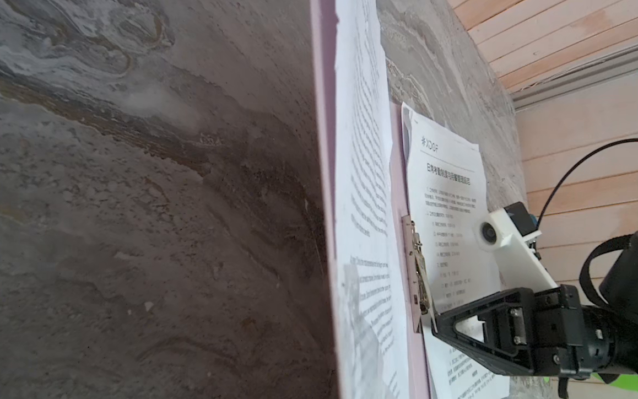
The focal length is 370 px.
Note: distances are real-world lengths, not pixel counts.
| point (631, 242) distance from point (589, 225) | 53 cm |
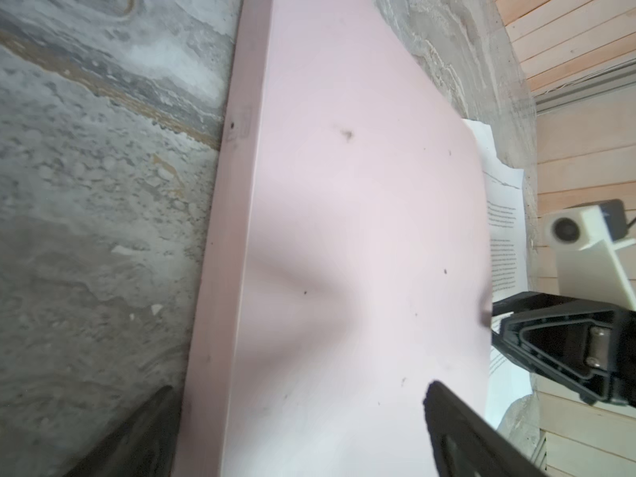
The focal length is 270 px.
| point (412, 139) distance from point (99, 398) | 19 cm |
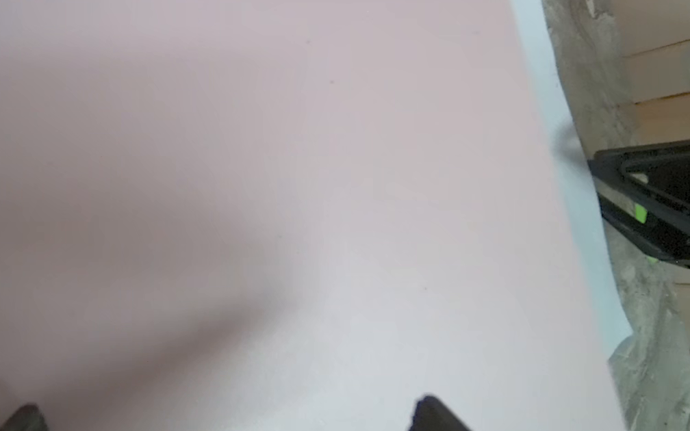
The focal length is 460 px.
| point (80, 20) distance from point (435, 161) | 14 cm |
